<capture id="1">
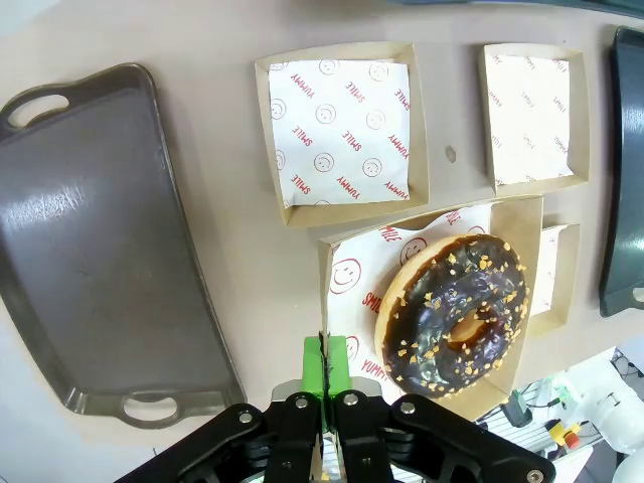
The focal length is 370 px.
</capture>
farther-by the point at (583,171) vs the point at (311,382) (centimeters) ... 20.9
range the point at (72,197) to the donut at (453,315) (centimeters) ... 35.8
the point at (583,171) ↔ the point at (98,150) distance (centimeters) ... 50.5
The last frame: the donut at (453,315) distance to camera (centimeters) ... 15.3
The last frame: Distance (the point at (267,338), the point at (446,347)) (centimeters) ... 26.0
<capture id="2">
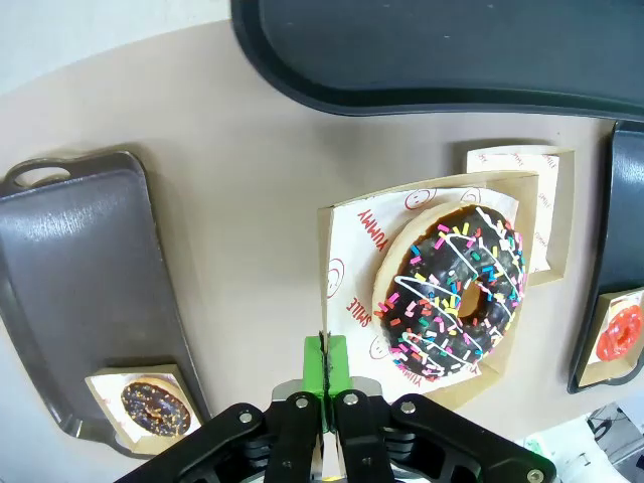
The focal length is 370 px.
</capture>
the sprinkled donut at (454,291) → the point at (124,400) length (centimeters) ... 39.5
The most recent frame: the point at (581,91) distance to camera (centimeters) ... 29.8
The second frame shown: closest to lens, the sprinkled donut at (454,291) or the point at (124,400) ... sprinkled donut at (454,291)
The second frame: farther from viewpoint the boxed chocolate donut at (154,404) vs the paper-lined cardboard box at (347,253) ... boxed chocolate donut
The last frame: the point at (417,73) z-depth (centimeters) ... 29.4
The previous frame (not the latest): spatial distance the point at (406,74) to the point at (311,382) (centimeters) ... 27.8
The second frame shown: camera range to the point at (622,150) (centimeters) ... 31.6
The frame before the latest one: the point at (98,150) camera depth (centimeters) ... 29.5
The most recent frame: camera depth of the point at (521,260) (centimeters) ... 16.6
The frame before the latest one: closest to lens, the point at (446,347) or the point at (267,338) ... point at (446,347)
